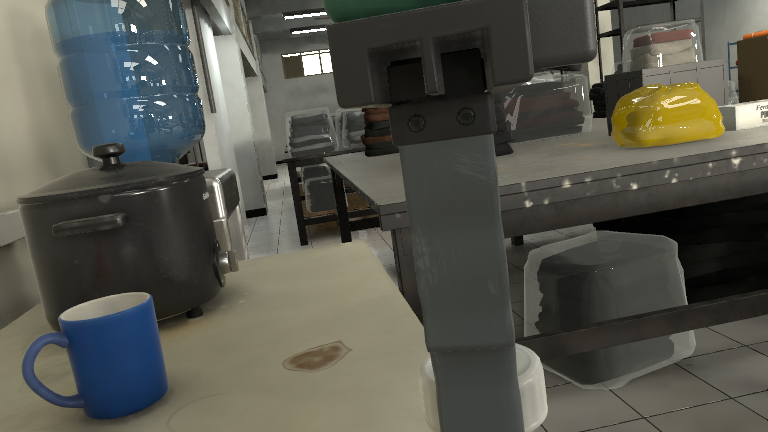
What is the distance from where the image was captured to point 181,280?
30.53 inches

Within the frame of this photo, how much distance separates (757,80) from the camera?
231.6 cm

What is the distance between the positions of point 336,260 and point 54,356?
44.5 cm

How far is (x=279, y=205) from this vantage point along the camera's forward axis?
8489 mm

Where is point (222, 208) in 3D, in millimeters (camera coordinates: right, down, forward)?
(-324, -15, 1183)

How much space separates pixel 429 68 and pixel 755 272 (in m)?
2.970

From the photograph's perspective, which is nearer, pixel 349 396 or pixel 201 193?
pixel 349 396

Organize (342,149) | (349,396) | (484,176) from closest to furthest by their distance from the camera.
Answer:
(484,176) < (349,396) < (342,149)

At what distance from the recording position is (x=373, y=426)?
1.482 ft

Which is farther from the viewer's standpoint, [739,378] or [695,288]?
[695,288]

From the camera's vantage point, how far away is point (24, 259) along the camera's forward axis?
1071 mm

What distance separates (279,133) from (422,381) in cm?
1919.8

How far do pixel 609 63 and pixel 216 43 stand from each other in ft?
17.065

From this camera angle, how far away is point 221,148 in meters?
5.961

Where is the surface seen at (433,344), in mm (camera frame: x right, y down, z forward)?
(14, 37, 168)

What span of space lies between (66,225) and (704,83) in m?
2.362

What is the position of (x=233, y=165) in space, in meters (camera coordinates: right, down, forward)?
(-1.747, -0.586, 6.839)

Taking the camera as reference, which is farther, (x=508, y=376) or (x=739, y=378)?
(x=739, y=378)

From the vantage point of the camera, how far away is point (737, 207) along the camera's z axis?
256.7 cm

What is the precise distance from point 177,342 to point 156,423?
20.9 cm

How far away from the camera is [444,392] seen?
175 millimetres

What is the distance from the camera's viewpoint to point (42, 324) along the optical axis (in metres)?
0.871

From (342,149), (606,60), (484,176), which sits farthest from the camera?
(606,60)
